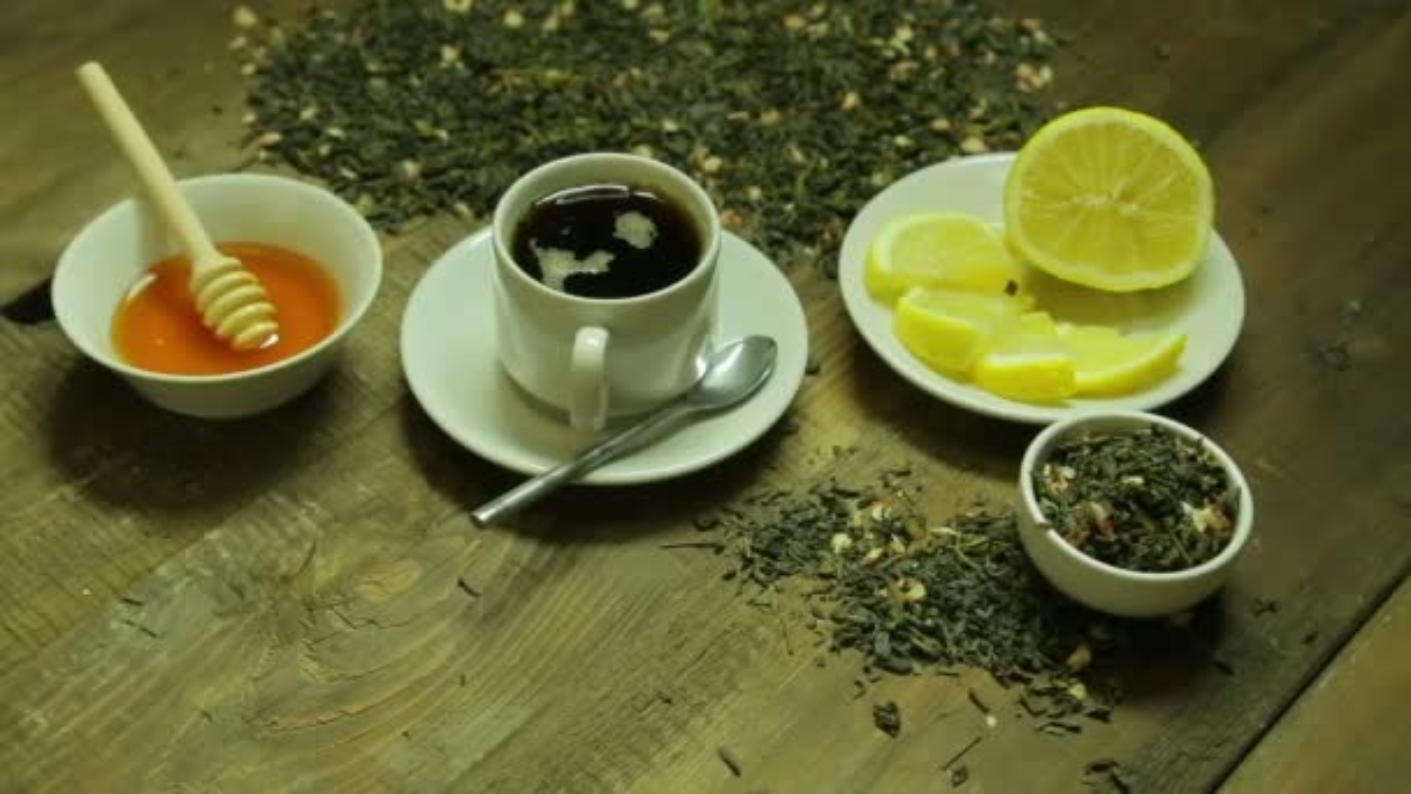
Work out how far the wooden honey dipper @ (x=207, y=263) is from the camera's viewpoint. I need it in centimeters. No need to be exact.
It's about 82 cm away.
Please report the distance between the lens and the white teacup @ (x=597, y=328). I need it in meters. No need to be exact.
About 0.78 m.
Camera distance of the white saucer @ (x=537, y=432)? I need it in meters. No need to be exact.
Close to 0.81 m.
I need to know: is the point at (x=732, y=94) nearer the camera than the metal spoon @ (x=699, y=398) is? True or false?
false
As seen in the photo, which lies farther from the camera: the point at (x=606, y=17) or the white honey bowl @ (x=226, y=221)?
The point at (x=606, y=17), it's more distant.
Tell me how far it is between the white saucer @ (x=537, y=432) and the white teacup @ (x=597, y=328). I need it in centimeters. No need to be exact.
Roughly 6 cm.
